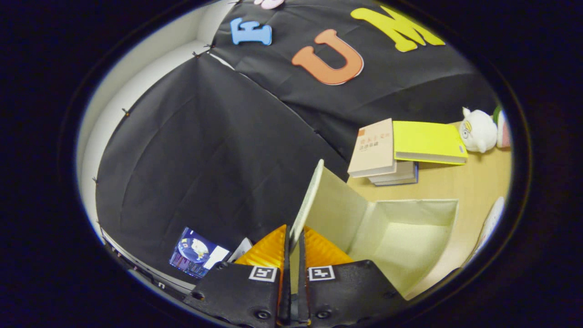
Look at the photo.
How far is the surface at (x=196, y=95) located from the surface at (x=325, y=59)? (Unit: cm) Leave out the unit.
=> 72.0
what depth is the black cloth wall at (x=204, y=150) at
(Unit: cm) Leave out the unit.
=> 64.8
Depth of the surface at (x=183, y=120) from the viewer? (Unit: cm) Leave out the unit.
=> 57.9
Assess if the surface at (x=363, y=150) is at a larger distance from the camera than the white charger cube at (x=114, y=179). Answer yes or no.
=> not visible
